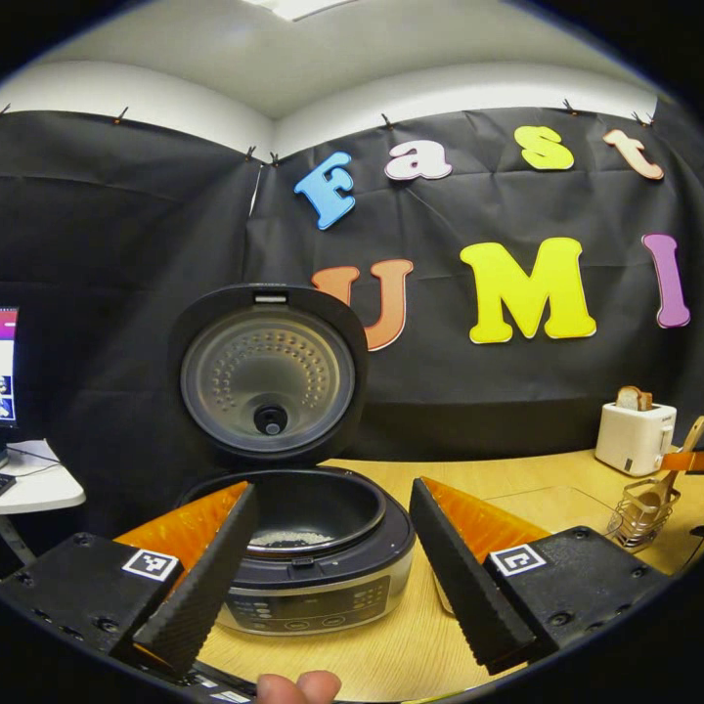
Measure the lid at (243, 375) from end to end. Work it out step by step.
Actual span ≈ 20.2 cm
Opposite edges: (178, 379), (365, 370)
Apparent span = sqrt((365 - 178)^2 + (379 - 370)^2) = 187 px
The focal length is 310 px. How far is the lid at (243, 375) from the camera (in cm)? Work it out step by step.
Depth = focal length * actual span / apparent span = 310 * 20.2 / 187 = 33.5 cm
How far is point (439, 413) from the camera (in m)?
0.727
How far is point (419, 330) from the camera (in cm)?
76.4
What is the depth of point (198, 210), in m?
0.891
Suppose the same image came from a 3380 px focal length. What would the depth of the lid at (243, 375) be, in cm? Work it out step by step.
Depth = focal length * actual span / apparent span = 3380 * 20.2 / 187 = 365.1 cm
